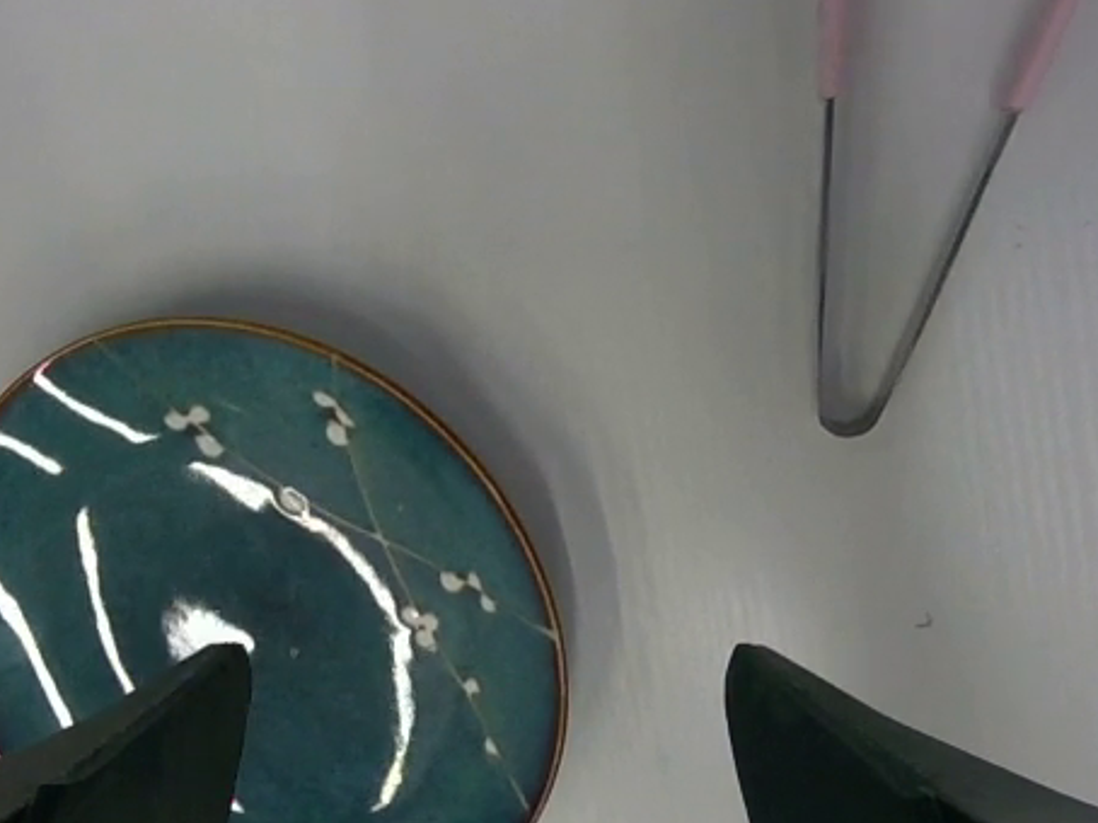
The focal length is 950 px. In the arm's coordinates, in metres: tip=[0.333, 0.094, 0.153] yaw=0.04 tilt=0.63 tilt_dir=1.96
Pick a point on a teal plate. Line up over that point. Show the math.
Teal plate: at (182, 485)
Spot straight below the gripper: (608, 478)
Gap right in the image ≈ -0.134 m
Gap up in the image ≈ -0.006 m
Image right, in the arm's axes = (cos(yaw), sin(yaw)) = (cos(0.04), sin(0.04)) = (0.999, 0.040)
Image up, in the arm's axes = (-sin(yaw), cos(yaw)) = (-0.040, 0.999)
Move = gap right × image right + gap up × image up = -0.134 × (0.999, 0.040) + (-0.006) × (-0.040, 0.999) = (-0.134, -0.011) m
Goal = tip + move = (0.333, 0.094) + (-0.134, -0.011) = (0.199, 0.083) m
Length of the move = √((-0.134)² + (-0.011)²) = 0.134 m
Lined up already (within 0.02 m)? 0.134 ≥ 0.02, so no
